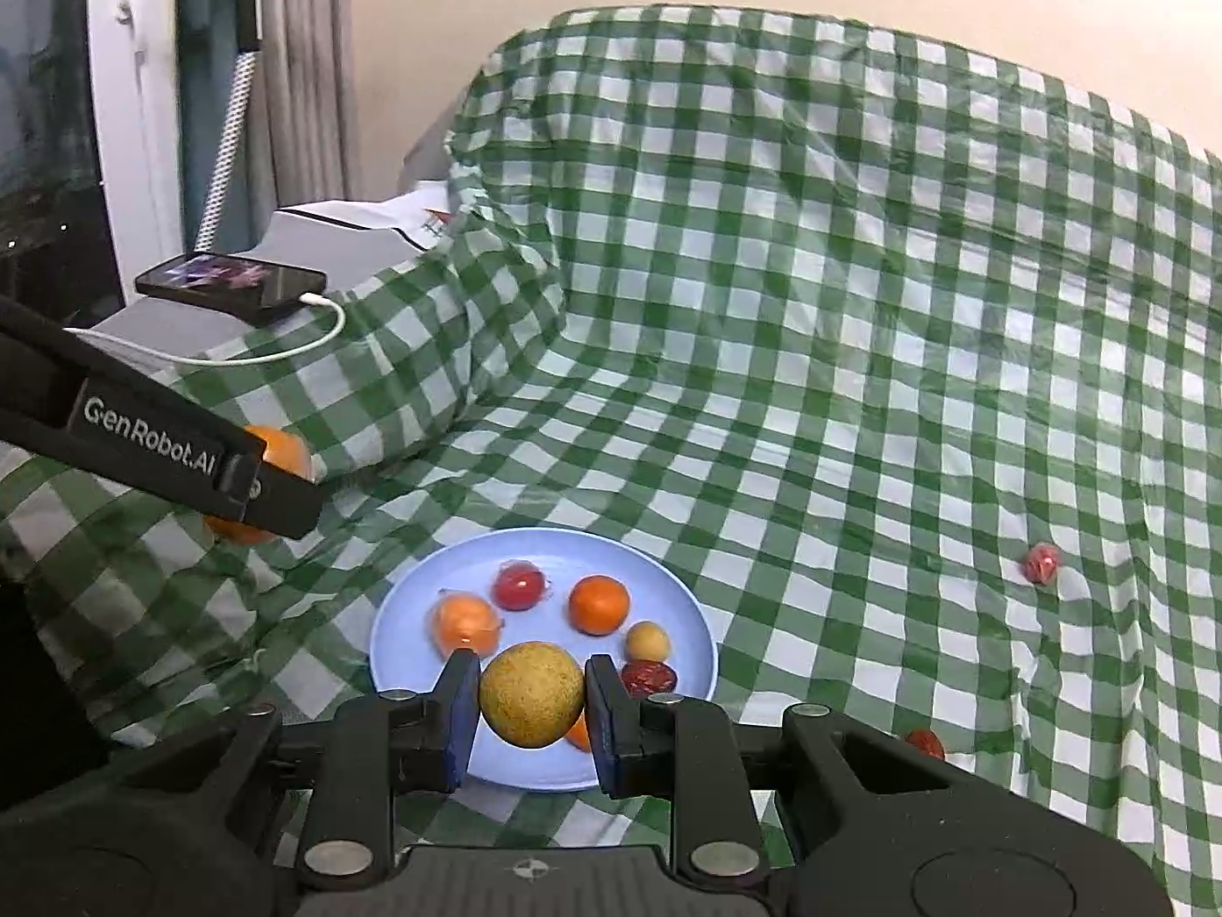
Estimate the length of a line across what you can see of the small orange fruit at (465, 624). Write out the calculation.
Physical size ~ 4.1 cm
Edges: (430, 625), (500, 624)
Size in pixels = sqrt((500 - 430)**2 + (625 - 624)**2) = 70 px
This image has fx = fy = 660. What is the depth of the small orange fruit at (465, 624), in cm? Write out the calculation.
Depth = focal length * physical size / size in pixels = 660 * 4.1 / 70 = 38.7 cm
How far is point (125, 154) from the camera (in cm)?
85.0
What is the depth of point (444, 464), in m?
0.544
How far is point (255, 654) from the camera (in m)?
0.356
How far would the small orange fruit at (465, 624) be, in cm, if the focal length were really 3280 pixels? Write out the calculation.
Depth = focal length * physical size / size in pixels = 3280 * 4.1 / 70 = 192.1 cm
